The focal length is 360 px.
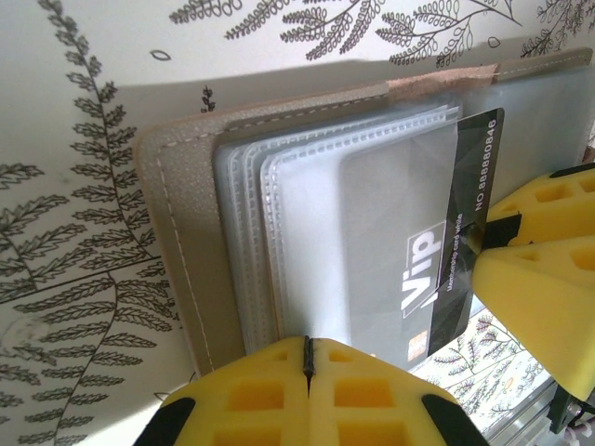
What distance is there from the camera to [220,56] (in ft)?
0.230

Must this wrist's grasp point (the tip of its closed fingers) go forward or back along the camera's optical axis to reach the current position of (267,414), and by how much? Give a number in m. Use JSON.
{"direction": "back", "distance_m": 0.035}

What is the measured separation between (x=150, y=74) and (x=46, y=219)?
3.2 centimetres

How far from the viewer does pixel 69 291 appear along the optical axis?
0.228 ft

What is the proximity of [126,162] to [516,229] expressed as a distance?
117 mm

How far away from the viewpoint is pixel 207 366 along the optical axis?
87 millimetres

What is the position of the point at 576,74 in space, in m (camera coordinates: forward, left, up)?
(0.121, -0.093, 0.050)

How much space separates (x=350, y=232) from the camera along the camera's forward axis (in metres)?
0.086

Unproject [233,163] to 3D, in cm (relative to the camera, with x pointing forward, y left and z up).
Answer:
(6.7, 1.2, 1.1)

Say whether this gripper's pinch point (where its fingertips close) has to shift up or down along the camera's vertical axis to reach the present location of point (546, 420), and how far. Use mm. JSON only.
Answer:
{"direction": "down", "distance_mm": 141}

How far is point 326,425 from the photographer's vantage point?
0.055 m

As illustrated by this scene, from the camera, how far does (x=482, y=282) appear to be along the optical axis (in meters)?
0.119

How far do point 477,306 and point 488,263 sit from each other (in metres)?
0.060

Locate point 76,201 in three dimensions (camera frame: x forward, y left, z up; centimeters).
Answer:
(6.5, 4.0, 0.4)

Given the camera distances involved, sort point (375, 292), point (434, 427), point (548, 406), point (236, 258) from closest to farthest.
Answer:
1. point (434, 427)
2. point (236, 258)
3. point (375, 292)
4. point (548, 406)

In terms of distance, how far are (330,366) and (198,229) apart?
1.51 inches

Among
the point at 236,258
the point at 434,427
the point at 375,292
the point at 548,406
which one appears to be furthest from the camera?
the point at 548,406

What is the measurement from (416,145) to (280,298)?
0.049 m

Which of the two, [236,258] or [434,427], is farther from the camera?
[236,258]

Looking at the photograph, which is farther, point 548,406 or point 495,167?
point 548,406

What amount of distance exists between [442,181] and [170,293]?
0.075 m

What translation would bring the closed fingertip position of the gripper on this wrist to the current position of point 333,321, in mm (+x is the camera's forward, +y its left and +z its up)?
(1, -7, 9)

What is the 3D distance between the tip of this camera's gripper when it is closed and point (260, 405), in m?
0.025

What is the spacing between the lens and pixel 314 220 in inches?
3.11

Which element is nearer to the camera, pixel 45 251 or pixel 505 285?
pixel 45 251

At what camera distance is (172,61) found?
6.6cm

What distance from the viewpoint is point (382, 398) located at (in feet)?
0.224
